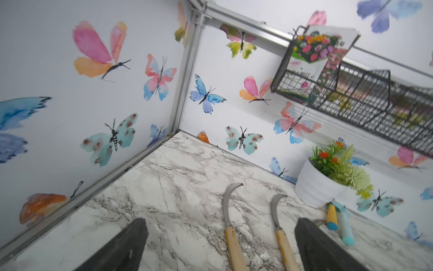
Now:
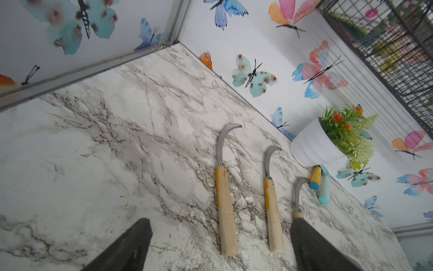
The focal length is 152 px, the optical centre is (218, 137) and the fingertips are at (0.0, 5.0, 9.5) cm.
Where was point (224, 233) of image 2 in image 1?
out of view
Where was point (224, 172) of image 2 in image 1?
[232, 233]
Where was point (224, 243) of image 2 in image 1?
out of view
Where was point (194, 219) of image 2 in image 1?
out of view
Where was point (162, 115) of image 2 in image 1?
[173, 194]
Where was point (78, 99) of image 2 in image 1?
[110, 198]
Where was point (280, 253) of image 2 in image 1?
out of view
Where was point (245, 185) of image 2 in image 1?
[257, 241]
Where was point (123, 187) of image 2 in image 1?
[146, 267]
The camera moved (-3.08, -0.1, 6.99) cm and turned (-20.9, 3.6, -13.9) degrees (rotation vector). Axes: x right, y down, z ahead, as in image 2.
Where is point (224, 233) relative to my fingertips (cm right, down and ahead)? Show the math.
In image 1: out of view, so can't triangulate
Depth by eye ≈ 21.9 cm
Right of the camera ≈ 0.8 cm
Down from the camera ≈ 12.9 cm
Offset = (right, down, depth) - fingertips = (0.8, 12.9, 21.9) - (0.0, 5.0, 9.5) = (0.8, 7.9, 12.4) cm
Is that point where the fingertips would close? no
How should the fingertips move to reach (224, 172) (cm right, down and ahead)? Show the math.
In image 1: (232, 233)
Lens distortion: small, but non-square pixels can throw off triangulation
Depth by eye ≈ 27.1 cm
Right of the camera ≈ 1.0 cm
Down from the camera ≈ 5.8 cm
Offset = (right, down, depth) - fingertips = (1.0, 5.8, 27.1) - (0.0, 5.0, 9.5) = (1.0, 0.8, 17.6) cm
Is that point where the fingertips would close? no
